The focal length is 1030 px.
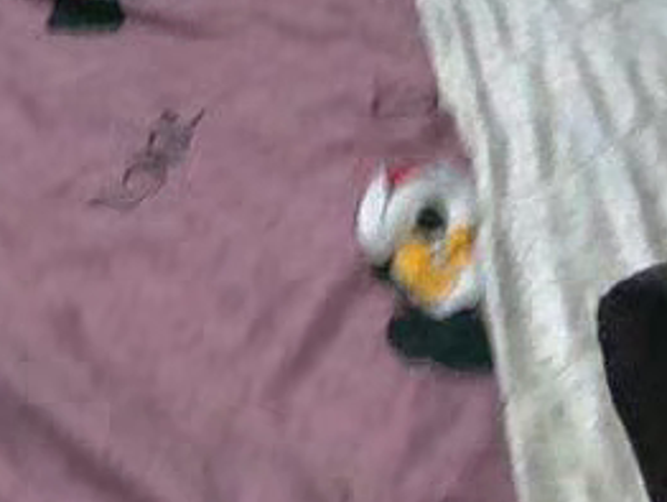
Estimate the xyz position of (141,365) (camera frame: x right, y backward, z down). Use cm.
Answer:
(-8.3, -43.9, 4.9)

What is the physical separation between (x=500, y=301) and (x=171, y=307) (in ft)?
0.533

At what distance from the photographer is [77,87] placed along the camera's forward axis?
0.595 meters

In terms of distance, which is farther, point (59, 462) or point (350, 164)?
point (350, 164)

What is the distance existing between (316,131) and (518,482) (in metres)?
0.218

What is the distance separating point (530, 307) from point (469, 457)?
0.378 feet

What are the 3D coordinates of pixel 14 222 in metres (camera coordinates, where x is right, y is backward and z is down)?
(-0.159, -0.502, -0.014)

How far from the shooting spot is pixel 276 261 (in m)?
0.489

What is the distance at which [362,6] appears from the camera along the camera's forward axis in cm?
67.2

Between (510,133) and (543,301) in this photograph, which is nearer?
(543,301)

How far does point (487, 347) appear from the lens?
1.589 ft

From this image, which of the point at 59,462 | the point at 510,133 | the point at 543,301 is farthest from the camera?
the point at 510,133

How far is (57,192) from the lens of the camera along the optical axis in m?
0.521

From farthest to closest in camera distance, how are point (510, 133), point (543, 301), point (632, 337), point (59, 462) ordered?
point (510, 133) → point (543, 301) → point (59, 462) → point (632, 337)

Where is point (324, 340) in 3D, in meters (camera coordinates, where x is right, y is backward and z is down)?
(-0.006, -0.458, 0.039)

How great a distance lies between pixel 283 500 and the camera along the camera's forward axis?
0.349 metres

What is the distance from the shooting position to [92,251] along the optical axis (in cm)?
48.8

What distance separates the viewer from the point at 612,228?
56.7 cm

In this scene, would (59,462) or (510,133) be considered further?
(510,133)

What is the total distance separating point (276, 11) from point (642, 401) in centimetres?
58.8

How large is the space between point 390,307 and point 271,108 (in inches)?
6.20

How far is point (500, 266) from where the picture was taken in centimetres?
54.0

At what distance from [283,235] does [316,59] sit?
0.158 metres
